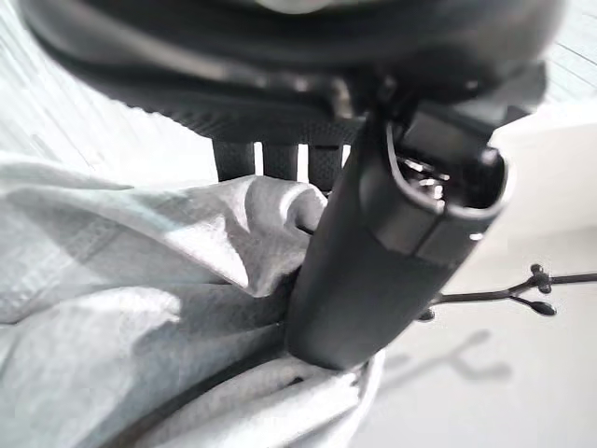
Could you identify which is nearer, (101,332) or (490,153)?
(490,153)

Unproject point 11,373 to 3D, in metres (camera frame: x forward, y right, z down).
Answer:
(0.074, -0.080, 0.037)

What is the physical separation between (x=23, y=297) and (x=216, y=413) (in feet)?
0.227

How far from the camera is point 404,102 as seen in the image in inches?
2.13

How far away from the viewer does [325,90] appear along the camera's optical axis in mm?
53

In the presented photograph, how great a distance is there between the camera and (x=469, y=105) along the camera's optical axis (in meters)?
0.049

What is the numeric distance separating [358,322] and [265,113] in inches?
2.19

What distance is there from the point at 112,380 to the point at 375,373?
7.6 centimetres

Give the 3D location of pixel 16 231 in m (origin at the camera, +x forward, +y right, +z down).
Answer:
(0.091, -0.095, -0.001)

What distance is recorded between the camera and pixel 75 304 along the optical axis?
0.279 ft

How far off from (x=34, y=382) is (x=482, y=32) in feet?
0.410

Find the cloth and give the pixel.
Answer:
(141, 281)

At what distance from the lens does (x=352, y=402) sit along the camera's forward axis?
0.082 metres

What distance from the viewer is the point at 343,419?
0.268ft

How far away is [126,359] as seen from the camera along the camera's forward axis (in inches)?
3.27

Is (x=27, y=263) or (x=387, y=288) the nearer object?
(x=387, y=288)

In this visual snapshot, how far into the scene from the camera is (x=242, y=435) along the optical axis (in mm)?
74

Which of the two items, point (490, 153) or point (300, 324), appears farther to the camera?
point (300, 324)
